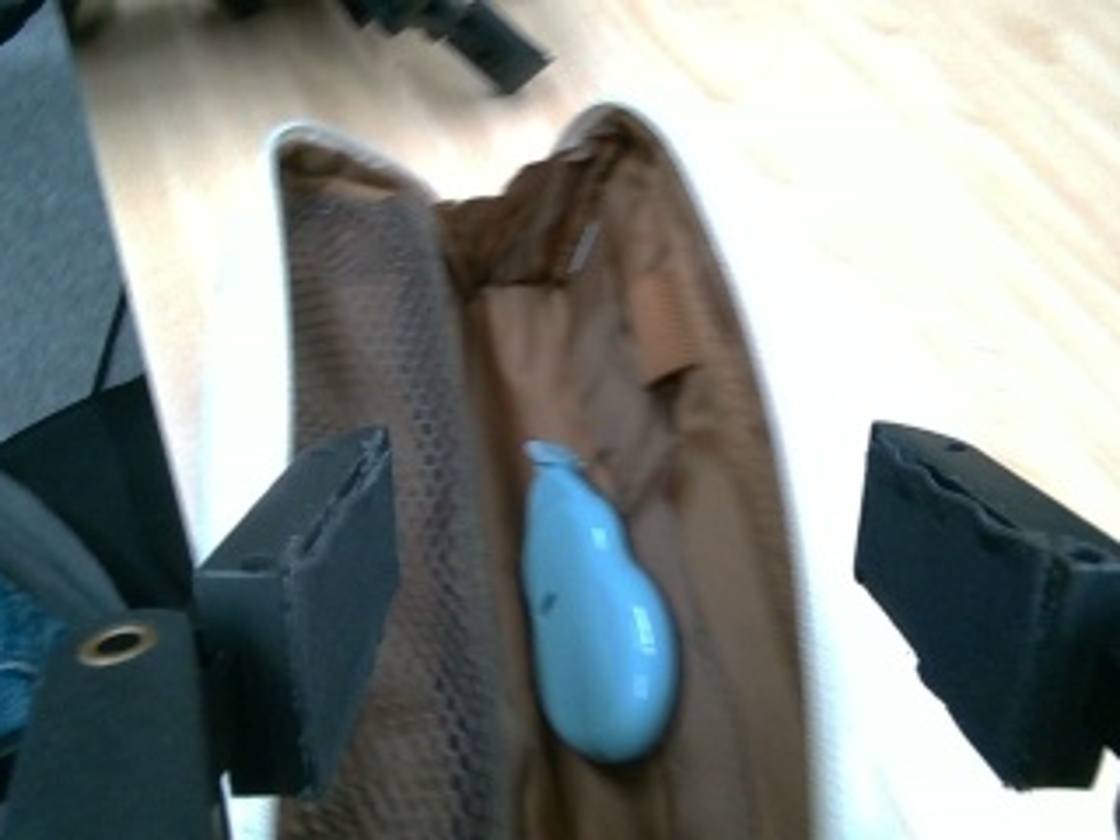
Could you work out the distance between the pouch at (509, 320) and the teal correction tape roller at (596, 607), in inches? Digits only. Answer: 4.4
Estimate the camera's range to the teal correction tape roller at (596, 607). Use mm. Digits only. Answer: 194
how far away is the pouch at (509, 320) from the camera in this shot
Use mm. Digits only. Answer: 264
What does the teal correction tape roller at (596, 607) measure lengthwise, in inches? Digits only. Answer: 3.3
